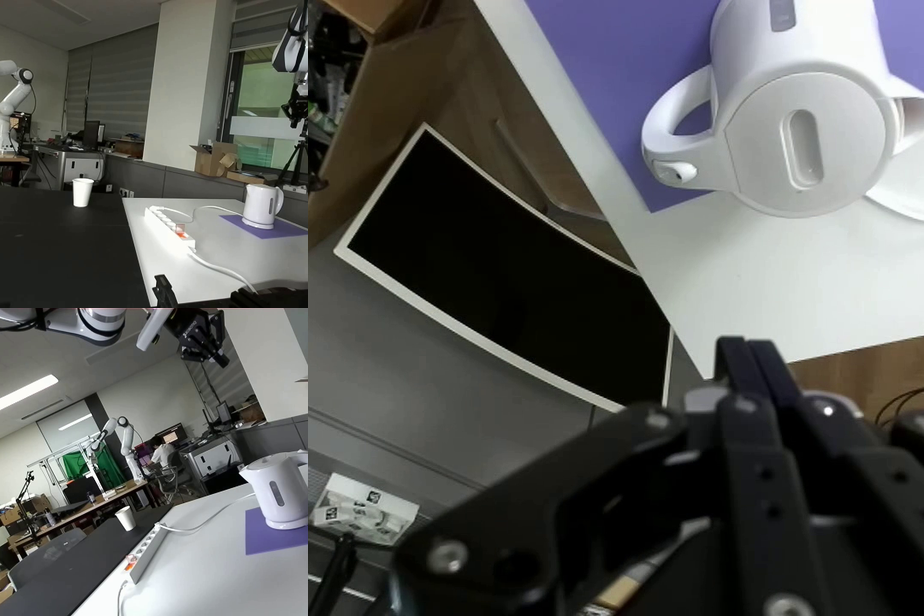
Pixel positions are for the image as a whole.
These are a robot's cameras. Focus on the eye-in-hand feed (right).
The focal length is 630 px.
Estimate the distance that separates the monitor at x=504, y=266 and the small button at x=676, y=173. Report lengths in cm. About 91.2 cm
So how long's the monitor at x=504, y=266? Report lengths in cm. About 72.0 cm
